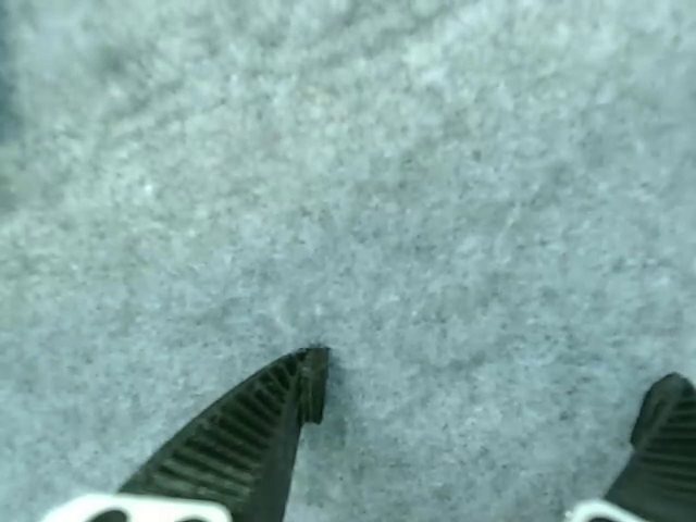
please estimate depth for point (604,408)
Report lengths in mm. A rough figure will do. Just the number.
133
How much distance separates the camera from point (431,30), in mm? A rough figure will do. Just the number.
104
Of point (451,411) and point (273,411), is the latter farther from the camera?
No.
